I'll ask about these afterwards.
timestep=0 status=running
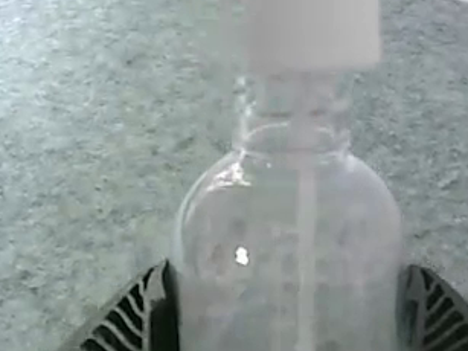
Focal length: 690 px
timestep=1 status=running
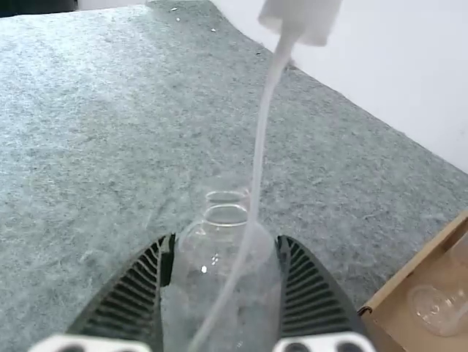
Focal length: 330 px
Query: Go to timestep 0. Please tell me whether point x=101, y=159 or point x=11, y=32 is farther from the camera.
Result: Point x=11, y=32
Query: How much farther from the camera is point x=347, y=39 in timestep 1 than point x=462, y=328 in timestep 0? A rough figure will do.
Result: 34 cm
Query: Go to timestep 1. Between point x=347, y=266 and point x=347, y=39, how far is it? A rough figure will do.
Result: 32 cm
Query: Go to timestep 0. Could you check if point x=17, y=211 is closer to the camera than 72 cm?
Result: Yes
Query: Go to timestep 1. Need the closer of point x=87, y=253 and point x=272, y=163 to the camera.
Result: Point x=87, y=253
